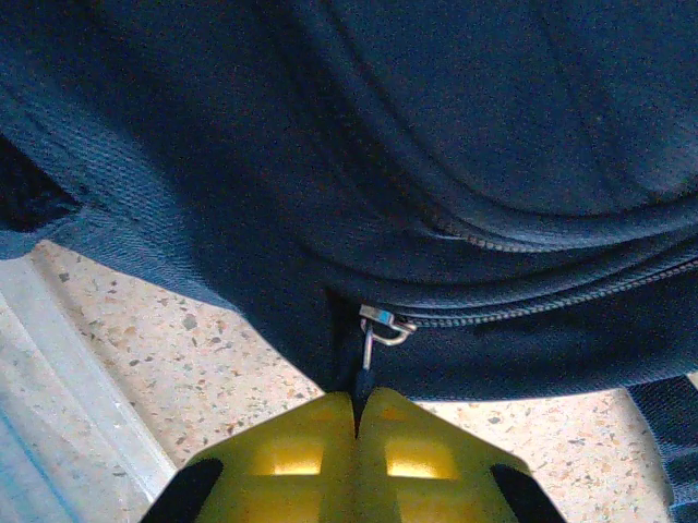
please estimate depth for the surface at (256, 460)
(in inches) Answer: 2.6
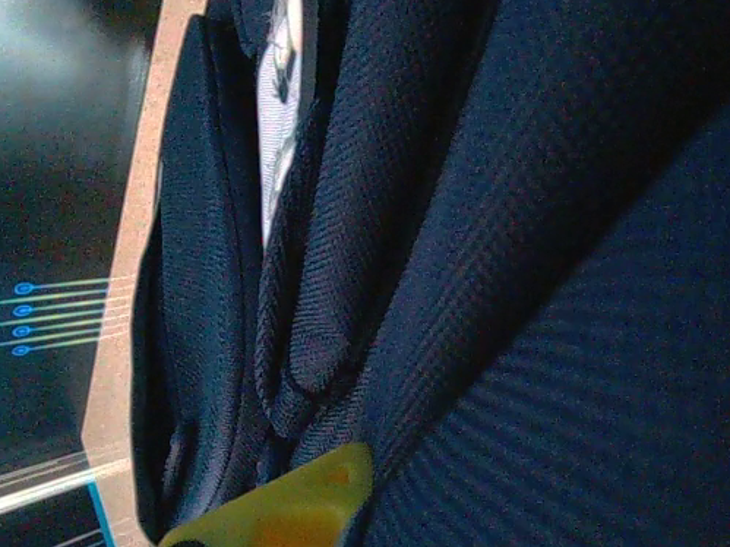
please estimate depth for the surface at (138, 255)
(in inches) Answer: 22.5
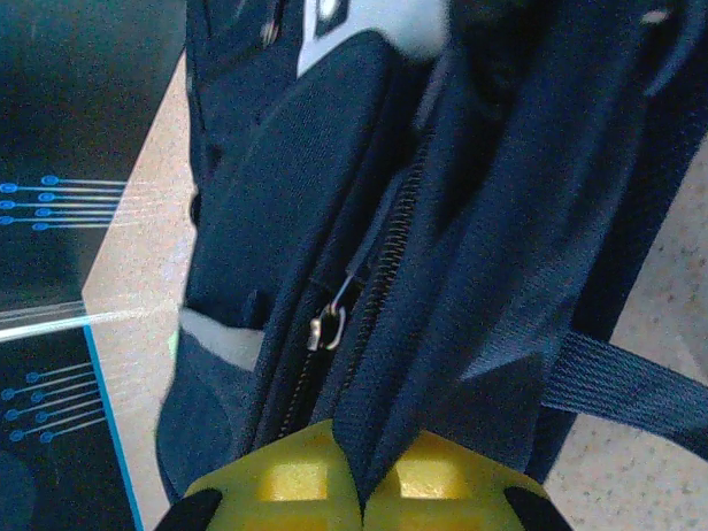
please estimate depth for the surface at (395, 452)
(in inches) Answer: 2.8
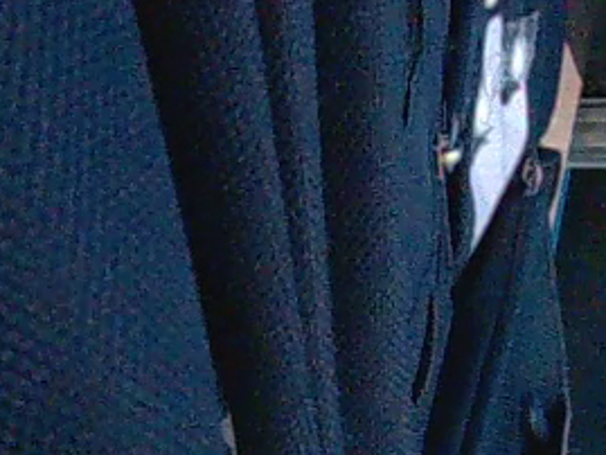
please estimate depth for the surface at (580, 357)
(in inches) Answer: 26.0
